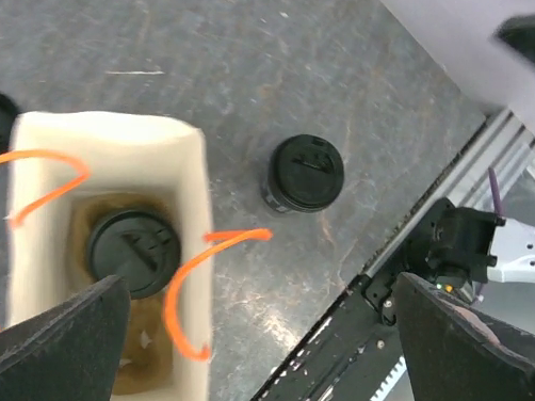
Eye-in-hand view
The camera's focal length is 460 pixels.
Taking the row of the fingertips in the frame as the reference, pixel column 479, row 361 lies below it.
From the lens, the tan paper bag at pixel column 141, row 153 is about 34.9 cm away.
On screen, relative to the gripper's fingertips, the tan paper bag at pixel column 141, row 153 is higher.
